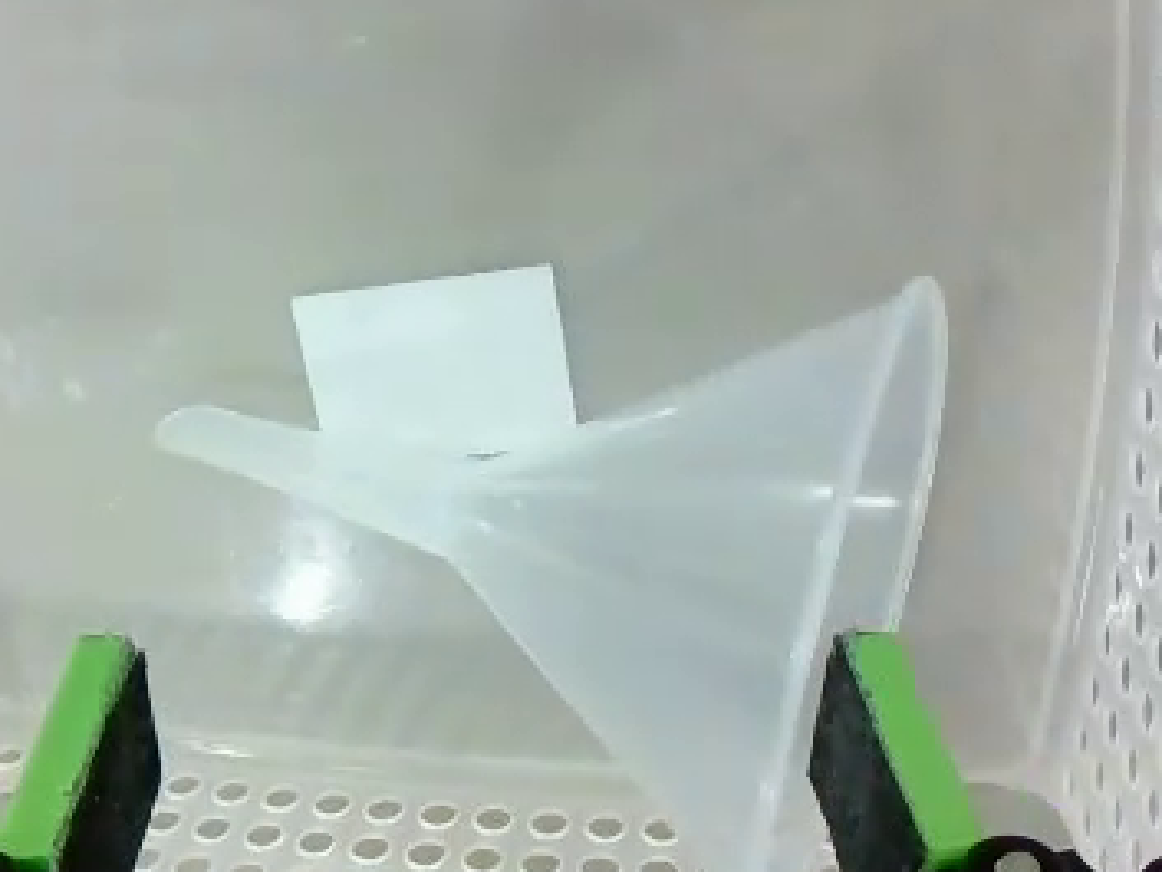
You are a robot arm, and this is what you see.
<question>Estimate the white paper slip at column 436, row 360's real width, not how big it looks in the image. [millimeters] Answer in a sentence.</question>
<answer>The white paper slip at column 436, row 360 has a width of 34 millimeters.</answer>
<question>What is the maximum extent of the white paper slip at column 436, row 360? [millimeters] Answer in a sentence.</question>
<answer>In real life, the white paper slip at column 436, row 360 is about 51 millimeters long.</answer>
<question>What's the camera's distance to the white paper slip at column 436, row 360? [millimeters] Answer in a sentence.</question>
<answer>Along the camera's viewing axis, the white paper slip at column 436, row 360 is 227 millimeters out.</answer>
